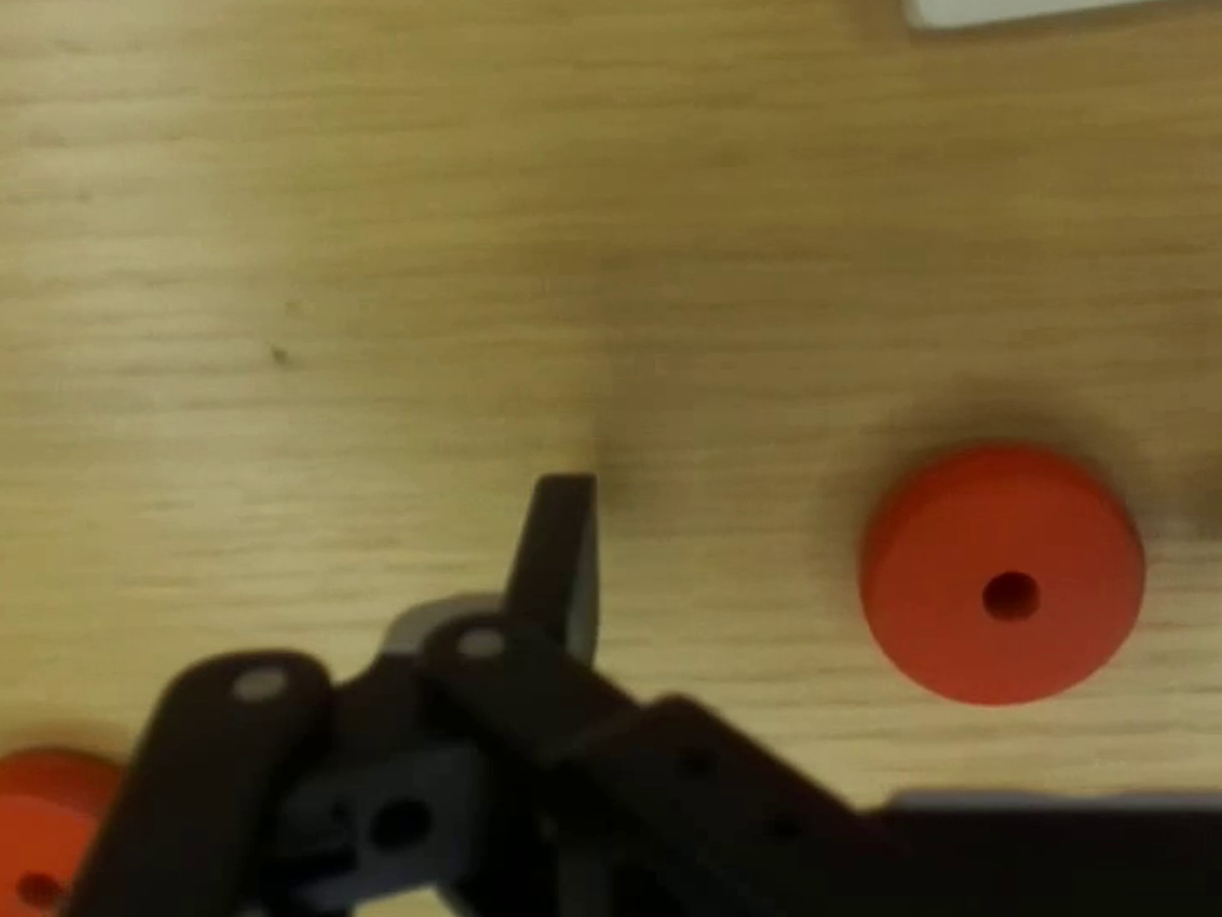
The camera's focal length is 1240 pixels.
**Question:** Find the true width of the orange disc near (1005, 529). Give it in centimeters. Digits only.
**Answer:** 3.7

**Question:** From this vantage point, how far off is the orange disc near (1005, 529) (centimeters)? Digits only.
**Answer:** 15.8

